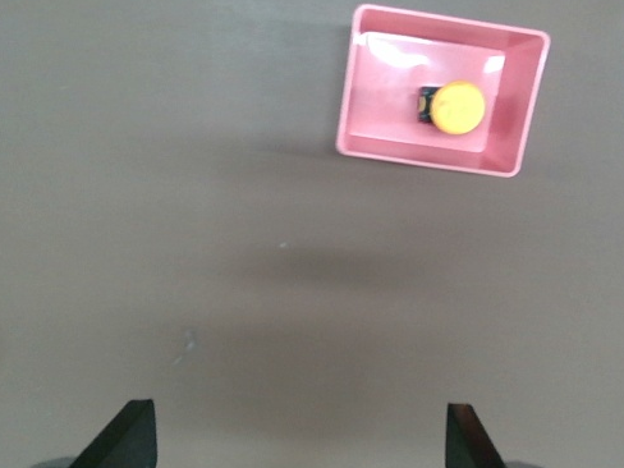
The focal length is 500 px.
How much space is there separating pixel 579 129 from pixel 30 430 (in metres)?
0.641

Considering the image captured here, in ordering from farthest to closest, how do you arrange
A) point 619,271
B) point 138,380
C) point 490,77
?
point 138,380
point 619,271
point 490,77

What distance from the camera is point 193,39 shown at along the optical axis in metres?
0.428

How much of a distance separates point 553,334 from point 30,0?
1.884ft

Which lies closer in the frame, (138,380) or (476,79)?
(476,79)

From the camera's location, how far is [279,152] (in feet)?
1.487

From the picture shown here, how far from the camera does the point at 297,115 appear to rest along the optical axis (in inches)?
17.46

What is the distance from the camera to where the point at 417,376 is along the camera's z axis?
0.516 metres

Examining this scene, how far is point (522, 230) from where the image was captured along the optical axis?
468 millimetres

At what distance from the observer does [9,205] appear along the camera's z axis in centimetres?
47.4

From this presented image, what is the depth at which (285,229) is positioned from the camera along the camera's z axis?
473 mm

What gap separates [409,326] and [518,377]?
0.134 meters

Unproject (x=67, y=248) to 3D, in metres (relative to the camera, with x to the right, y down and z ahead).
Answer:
(-0.234, 0.014, 0.485)

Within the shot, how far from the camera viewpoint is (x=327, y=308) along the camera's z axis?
0.496m

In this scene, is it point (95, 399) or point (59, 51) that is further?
point (95, 399)

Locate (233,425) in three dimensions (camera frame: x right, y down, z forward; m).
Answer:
(-0.085, 0.207, 0.539)

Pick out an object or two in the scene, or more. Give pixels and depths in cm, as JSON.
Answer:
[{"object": "pink tray", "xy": [368, 108], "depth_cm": 43.9}]

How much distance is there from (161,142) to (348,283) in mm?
218
